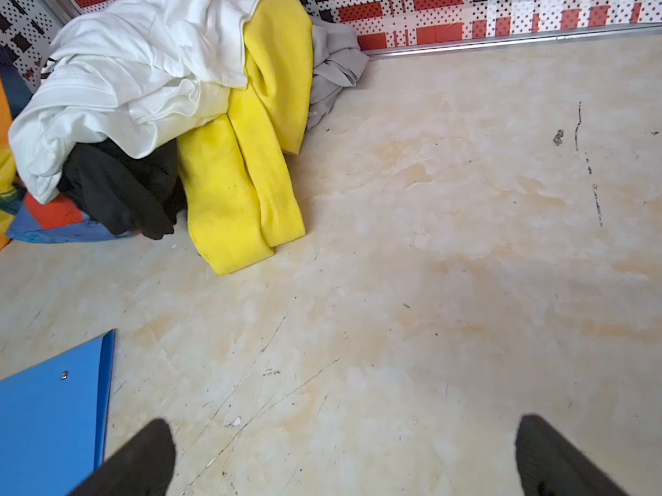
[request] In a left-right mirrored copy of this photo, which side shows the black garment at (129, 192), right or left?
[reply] Right
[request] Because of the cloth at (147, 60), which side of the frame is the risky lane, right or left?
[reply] Left
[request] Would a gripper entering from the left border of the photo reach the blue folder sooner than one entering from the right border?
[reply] Yes
